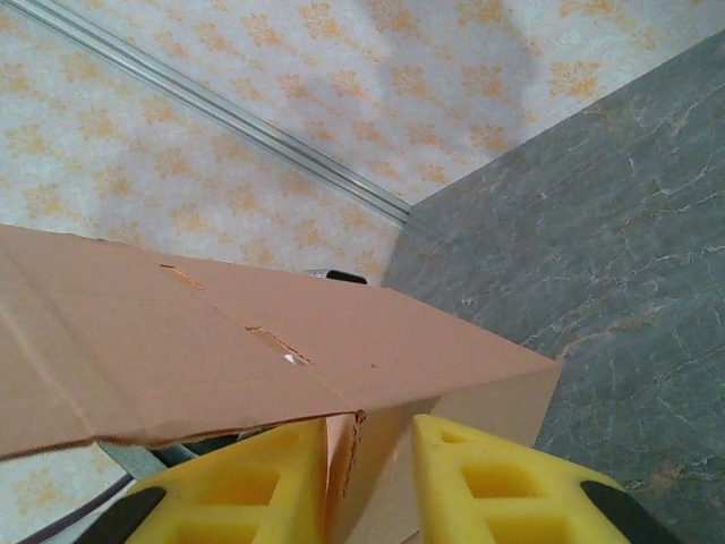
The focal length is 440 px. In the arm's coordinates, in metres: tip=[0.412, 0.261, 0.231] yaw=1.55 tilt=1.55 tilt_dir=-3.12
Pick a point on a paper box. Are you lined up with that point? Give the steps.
Paper box: at (131, 346)
Going straight down, the gripper lands at: (368, 434)
Gap right in the image ≈ 0.002 m
Gap up in the image ≈ -0.007 m, after correcting for the viewing angle (in raw pixels, the point is above the landing spot)
Image right, in the arm's axes = (cos(yaw), sin(yaw)) = (cos(1.55), sin(1.55)) = (0.021, 1.000)
Image up, in the arm's axes = (-sin(yaw), cos(yaw)) = (-1.000, 0.021)
Move = gap right * image right + gap up * image up = 0.002 * (0.021, 1.000) + (-0.007) * (-1.000, 0.021) = (0.007, 0.002) m
New position = tip + move = (0.412, 0.261) + (0.007, 0.002) = (0.419, 0.263) m
Length of the move = sqrt(0.007^2 + 0.002^2) = 0.007 m
Lined up (within 0.02 m)? 0.007 < 0.02, so yes
